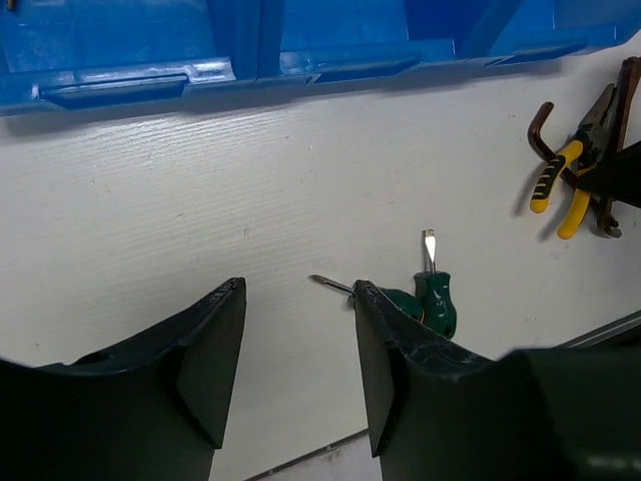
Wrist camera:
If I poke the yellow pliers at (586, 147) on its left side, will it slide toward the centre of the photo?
No
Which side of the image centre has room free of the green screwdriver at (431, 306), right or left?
Left
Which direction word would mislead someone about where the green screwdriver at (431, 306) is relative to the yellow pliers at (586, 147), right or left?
Right
